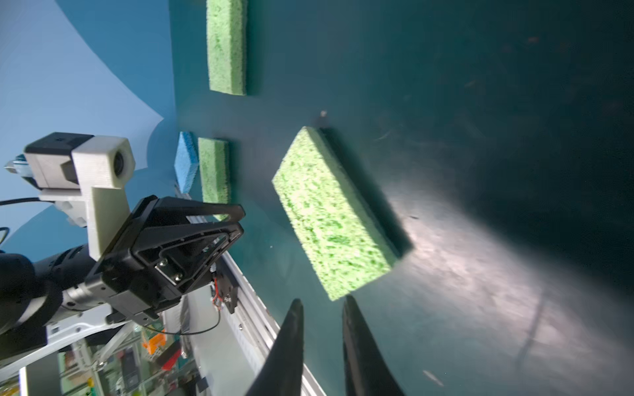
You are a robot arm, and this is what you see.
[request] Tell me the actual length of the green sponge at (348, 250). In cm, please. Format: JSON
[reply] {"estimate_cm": 11.4}
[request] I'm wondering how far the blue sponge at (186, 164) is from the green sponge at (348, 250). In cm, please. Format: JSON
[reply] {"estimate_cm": 43.3}
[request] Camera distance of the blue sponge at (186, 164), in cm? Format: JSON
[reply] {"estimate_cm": 46.1}
